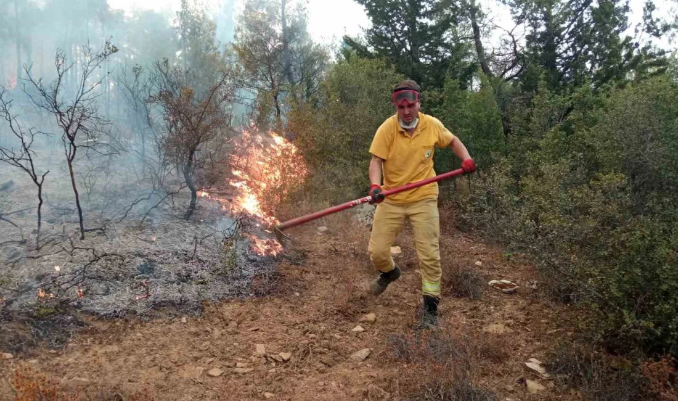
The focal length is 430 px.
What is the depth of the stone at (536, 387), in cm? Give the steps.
Edge pixels: (526, 384), (545, 389)
Real span ≈ 13.0 cm
Apparent span = √((545 − 526)² + (389 − 384)²) = 20 px
Depth = focal length × real span / apparent span = 430 × 13.0 / 20 = 279.5 cm
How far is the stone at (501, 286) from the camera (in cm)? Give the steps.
Edge pixels: (489, 281), (517, 291)
Real span ≈ 31.6 cm
Apparent span = √((517 − 489)² + (291 − 281)²) = 30 px
Depth = focal length × real span / apparent span = 430 × 31.6 / 30 = 452.9 cm
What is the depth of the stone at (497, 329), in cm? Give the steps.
Edge pixels: (482, 329), (512, 329)
Real span ≈ 25.0 cm
Apparent span = 512 − 482 = 30 px
Depth = focal length × real span / apparent span = 430 × 25.0 / 30 = 358.3 cm
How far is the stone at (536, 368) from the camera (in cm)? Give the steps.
Edge pixels: (525, 361), (548, 376)
Real span ≈ 18.8 cm
Apparent span = √((548 − 525)² + (376 − 361)²) = 27 px
Depth = focal length × real span / apparent span = 430 × 18.8 / 27 = 299.4 cm
